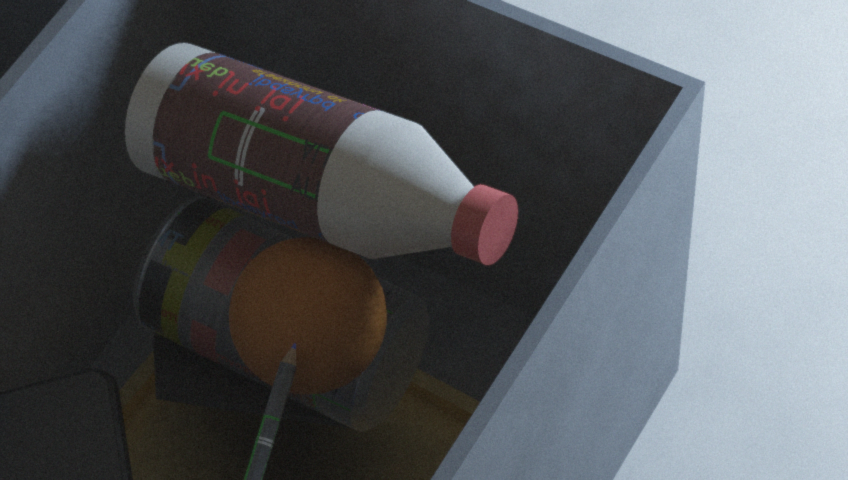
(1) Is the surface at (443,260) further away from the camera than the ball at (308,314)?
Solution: Yes
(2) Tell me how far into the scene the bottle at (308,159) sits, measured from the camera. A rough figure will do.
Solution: 977 mm
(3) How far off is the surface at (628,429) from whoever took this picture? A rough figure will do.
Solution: 1119 mm
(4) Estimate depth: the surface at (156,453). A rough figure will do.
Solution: 1142 mm
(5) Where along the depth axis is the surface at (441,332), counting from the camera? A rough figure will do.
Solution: 1181 mm
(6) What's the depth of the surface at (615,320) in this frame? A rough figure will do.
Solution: 1012 mm
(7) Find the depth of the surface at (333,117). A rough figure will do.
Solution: 984 mm
